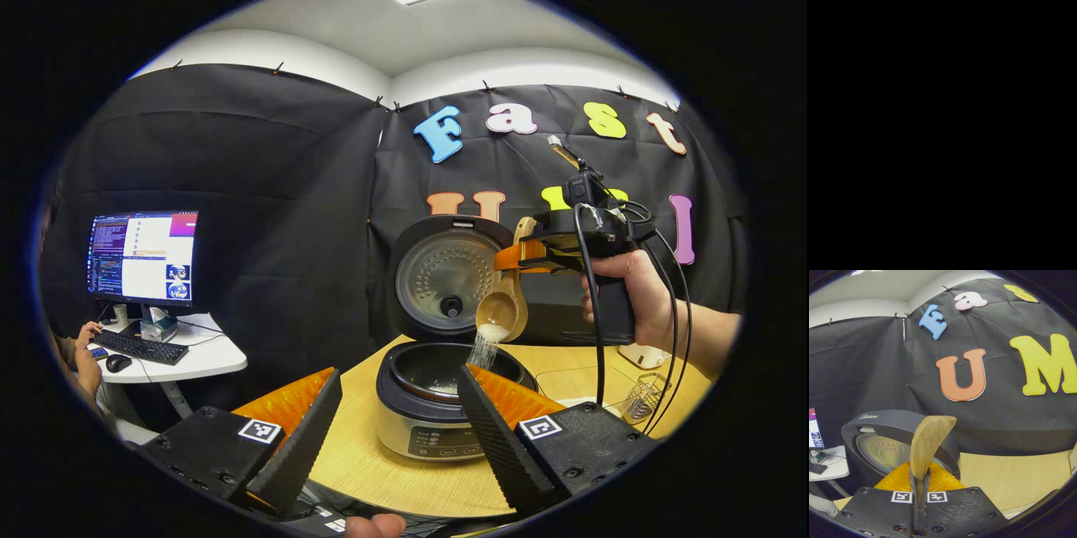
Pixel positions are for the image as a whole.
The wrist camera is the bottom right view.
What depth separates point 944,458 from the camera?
0.13 metres

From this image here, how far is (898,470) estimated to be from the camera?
0.10 m

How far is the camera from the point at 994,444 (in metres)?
0.58

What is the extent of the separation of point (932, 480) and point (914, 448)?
0.04 metres

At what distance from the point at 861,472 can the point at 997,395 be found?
114.8cm

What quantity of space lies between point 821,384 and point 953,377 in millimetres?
1057

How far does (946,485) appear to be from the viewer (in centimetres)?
8.1

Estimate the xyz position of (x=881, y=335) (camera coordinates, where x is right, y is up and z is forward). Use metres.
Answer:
(-0.519, 0.719, 0.803)

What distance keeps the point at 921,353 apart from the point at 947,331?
0.29m

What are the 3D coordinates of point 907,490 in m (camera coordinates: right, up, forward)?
(-0.024, -0.078, 0.066)

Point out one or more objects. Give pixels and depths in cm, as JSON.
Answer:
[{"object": "wooden spoon", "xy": [927, 445], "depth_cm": 9.6}]

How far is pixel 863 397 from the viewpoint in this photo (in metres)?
0.75

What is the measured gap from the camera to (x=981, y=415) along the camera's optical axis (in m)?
0.60

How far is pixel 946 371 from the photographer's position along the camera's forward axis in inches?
28.20

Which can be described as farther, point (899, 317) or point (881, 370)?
point (899, 317)

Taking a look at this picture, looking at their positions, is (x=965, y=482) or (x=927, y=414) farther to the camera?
(x=927, y=414)

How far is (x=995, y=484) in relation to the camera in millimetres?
349

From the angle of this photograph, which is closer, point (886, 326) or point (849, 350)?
point (849, 350)
